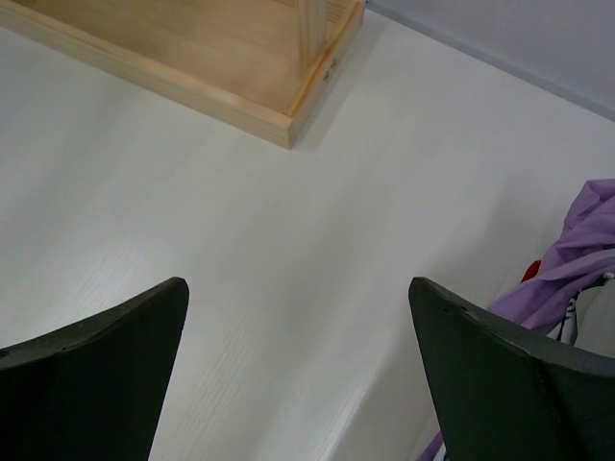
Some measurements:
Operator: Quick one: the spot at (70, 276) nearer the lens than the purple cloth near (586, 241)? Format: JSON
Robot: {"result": false}
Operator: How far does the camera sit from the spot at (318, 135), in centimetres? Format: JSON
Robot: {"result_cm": 50.3}
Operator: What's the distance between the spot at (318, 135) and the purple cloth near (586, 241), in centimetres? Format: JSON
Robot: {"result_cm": 32.4}
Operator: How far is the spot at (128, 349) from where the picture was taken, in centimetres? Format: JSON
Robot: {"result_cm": 9.9}
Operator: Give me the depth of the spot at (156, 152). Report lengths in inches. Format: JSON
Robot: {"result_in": 19.5}
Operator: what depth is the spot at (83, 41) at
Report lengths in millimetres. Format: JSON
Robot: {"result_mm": 491}
